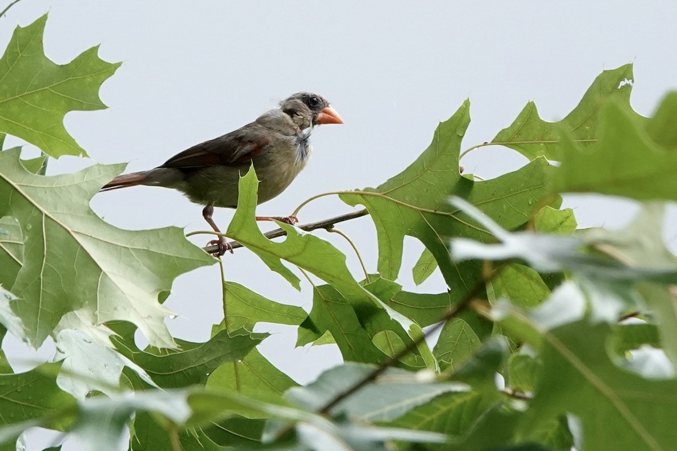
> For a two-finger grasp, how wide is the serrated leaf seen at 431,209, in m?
0.108 m.
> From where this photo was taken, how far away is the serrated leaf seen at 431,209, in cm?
96.5 cm.
